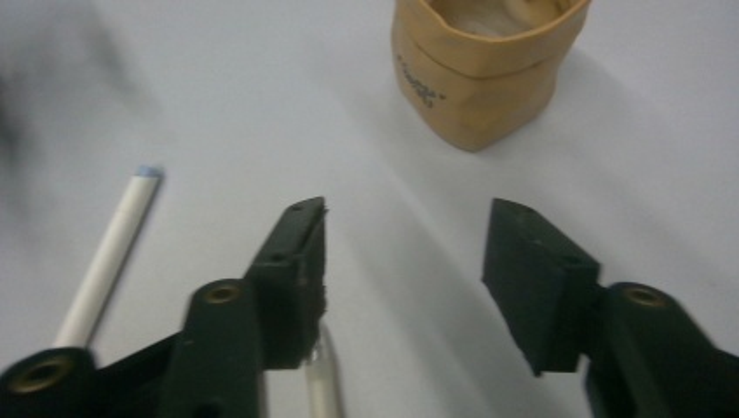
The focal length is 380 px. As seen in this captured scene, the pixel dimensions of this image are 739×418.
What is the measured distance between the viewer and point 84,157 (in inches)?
9.26

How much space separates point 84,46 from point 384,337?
0.298 meters

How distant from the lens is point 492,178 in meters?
0.191

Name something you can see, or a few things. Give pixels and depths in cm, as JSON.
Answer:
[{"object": "tan cup", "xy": [483, 65], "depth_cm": 13.9}]

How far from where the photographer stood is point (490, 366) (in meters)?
0.159

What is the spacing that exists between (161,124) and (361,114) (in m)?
0.127

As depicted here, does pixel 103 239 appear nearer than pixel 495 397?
No

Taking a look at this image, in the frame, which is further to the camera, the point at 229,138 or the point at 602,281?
the point at 229,138

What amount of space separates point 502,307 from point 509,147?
126mm

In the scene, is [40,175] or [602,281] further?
[40,175]

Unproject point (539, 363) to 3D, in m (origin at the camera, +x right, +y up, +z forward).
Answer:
(0.034, -0.031, 0.076)

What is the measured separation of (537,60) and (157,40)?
25.5cm

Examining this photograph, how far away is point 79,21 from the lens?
288 mm

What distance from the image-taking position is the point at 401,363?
6.48 inches

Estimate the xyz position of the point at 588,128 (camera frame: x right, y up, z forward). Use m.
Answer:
(0.113, 0.042, 0.194)

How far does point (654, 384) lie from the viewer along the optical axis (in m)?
0.050

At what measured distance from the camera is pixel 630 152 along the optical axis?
18.6cm

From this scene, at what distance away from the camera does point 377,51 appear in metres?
0.234
